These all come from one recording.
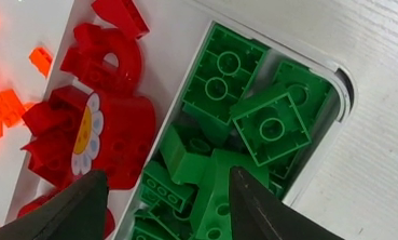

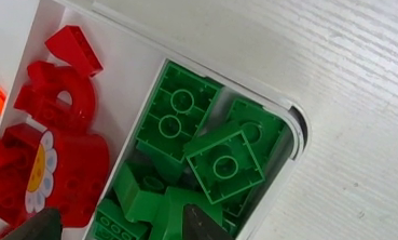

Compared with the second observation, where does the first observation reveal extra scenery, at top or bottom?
Bottom.
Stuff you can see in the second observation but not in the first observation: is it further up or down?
Up.
